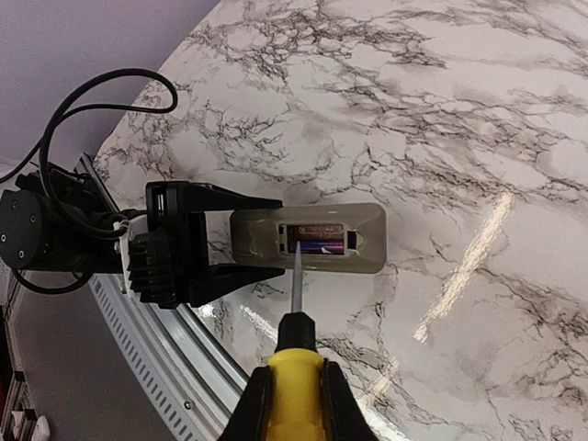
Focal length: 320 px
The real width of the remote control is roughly 1.8 inches.
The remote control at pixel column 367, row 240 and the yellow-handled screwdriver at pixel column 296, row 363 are 5.2 inches apart.
